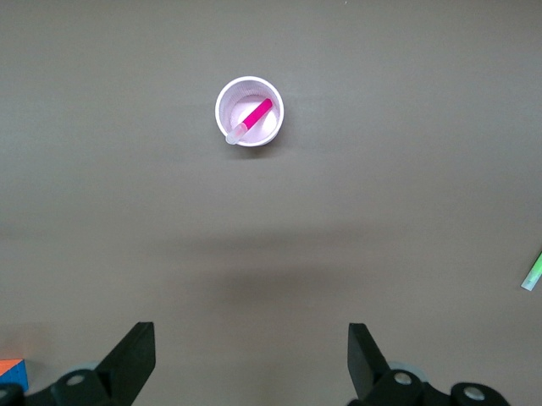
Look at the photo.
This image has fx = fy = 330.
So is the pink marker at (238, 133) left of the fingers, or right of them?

Left for the pink marker at (238, 133).

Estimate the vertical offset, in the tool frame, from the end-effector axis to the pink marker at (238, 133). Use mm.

The gripper should go 134 millimetres up.

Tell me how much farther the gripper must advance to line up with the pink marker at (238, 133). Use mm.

Looks like 272 millimetres.

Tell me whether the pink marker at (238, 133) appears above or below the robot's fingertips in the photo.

The pink marker at (238, 133) appears above the robot's fingertips in the photo.

